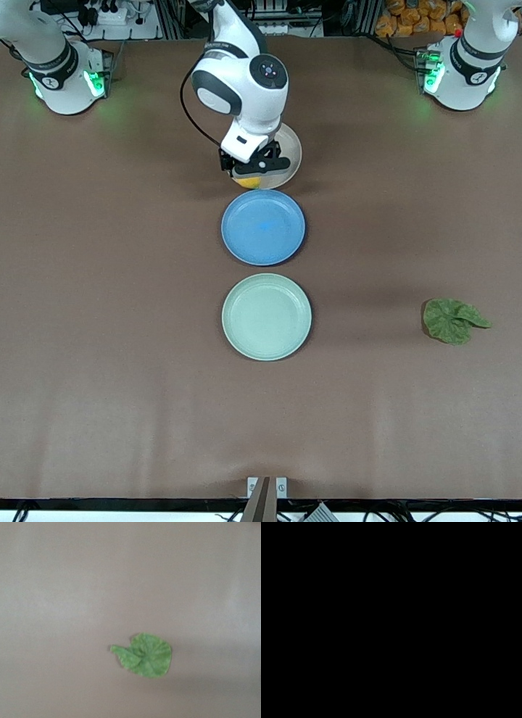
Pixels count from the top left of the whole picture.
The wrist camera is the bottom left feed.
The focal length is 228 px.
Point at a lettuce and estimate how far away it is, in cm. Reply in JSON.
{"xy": [144, 656], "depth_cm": 55.3}
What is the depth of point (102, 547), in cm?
53.2
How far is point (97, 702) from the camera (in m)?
0.567
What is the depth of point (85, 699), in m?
0.566
